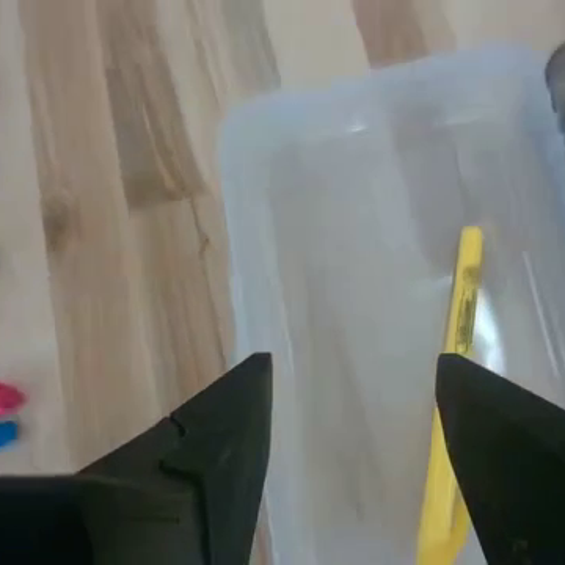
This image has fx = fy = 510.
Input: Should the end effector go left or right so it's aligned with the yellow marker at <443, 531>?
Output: right
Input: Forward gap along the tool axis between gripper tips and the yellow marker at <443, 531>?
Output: around 0.051m
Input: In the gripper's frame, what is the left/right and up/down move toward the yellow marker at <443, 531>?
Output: 0.040m to the right / 0.098m down
